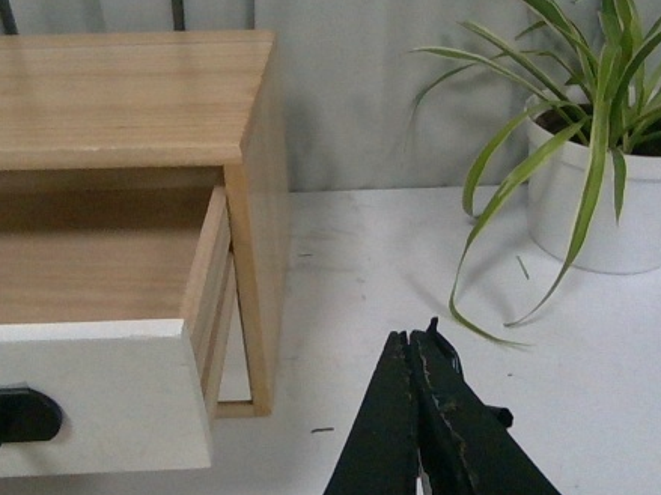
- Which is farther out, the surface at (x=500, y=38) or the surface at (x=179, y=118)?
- the surface at (x=500, y=38)
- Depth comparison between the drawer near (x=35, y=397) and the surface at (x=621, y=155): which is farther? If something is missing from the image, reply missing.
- the surface at (x=621, y=155)
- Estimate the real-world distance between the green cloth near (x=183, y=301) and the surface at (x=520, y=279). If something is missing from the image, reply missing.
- missing
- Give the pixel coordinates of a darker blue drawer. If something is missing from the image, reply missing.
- missing
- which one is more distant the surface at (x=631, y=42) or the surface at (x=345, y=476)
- the surface at (x=631, y=42)
